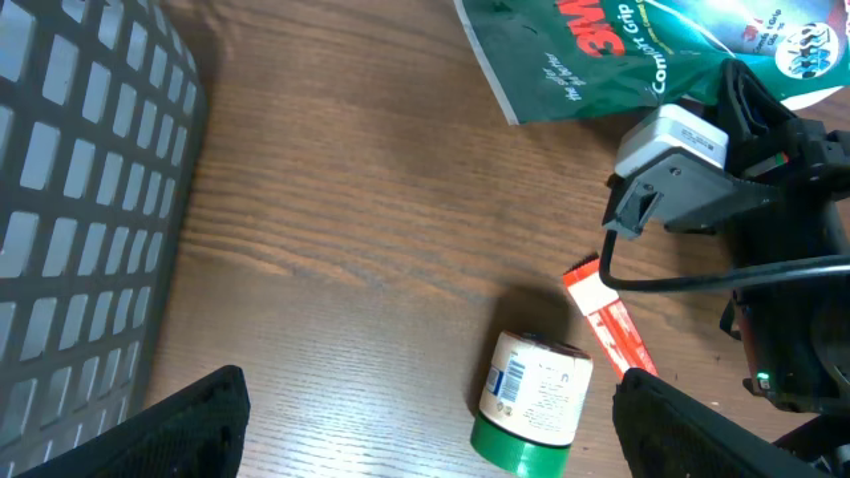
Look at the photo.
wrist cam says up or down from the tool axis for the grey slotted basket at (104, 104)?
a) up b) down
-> a
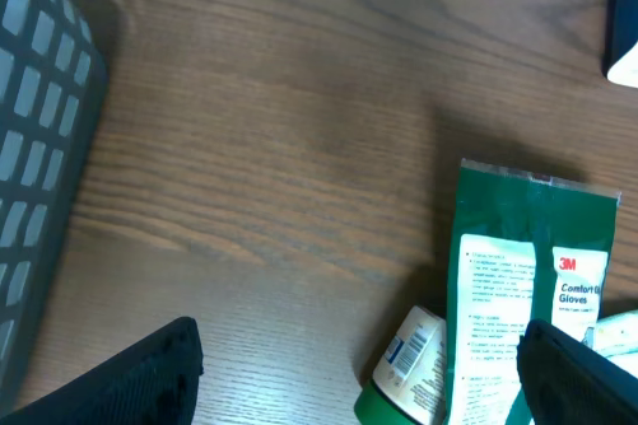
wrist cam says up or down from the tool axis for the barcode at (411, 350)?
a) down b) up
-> a
